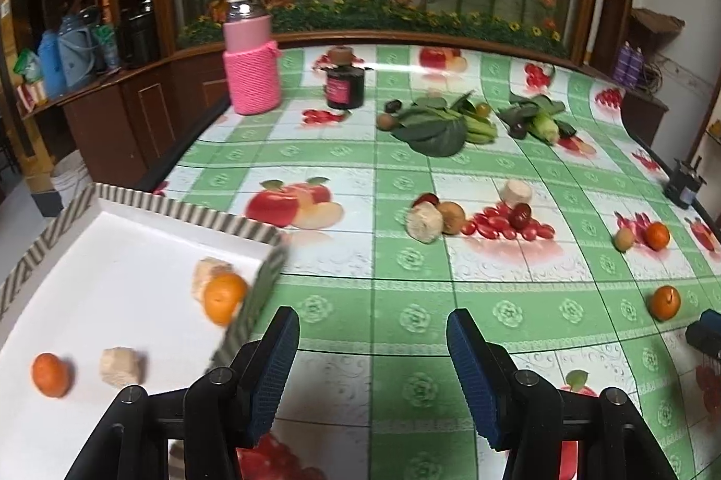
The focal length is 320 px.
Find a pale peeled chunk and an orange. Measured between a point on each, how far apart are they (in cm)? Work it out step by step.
Pale peeled chunk: at (423, 224), depth ≈ 24.6 cm
Orange: at (226, 290), depth ≈ 17.7 cm
Offset in the image plane ≈ 13.4 cm
Depth offset = 24.6 - 17.7 = 6.9 cm
Distance = √(offset in the image plane² + depth offset²) = √(13.4² + 6.9²) = 15.1 cm
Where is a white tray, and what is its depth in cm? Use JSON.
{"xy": [107, 275], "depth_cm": 19.9}
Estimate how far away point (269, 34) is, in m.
0.37
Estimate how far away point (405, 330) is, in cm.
20.1
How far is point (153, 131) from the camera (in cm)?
113.8
